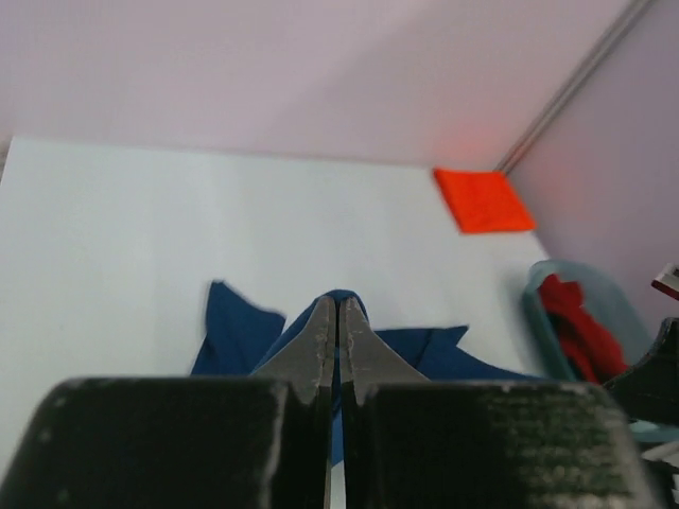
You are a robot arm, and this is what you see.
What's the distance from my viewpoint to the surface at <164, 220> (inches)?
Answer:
about 28.2 inches
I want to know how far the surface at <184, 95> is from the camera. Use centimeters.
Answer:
about 72.8 centimeters
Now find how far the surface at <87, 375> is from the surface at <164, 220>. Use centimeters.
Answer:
about 28.5 centimeters
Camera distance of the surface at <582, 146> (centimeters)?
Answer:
about 94.3 centimeters
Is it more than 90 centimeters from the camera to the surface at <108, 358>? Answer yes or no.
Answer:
no
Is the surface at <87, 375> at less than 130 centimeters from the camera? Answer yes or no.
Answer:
yes
